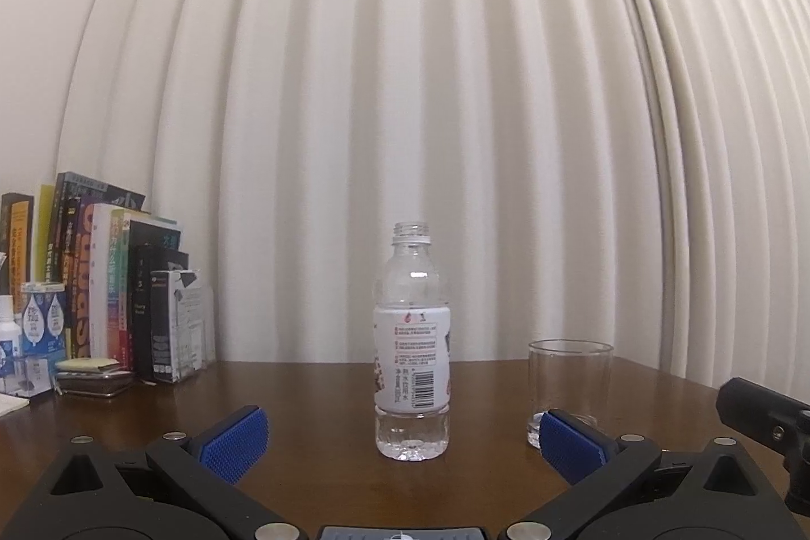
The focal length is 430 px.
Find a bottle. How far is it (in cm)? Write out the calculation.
Position in the image: (413, 308)
Edge pixels: (411, 222), (411, 460)
Size in pixels = 460 - 222 = 238 px
Actual size ~ 17.9 cm
Depth = focal length * actual size / size in pixels = 430 * 17.9 / 238 = 32.3 cm
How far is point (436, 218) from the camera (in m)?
0.74
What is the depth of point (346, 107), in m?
0.71
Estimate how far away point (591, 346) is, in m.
0.36
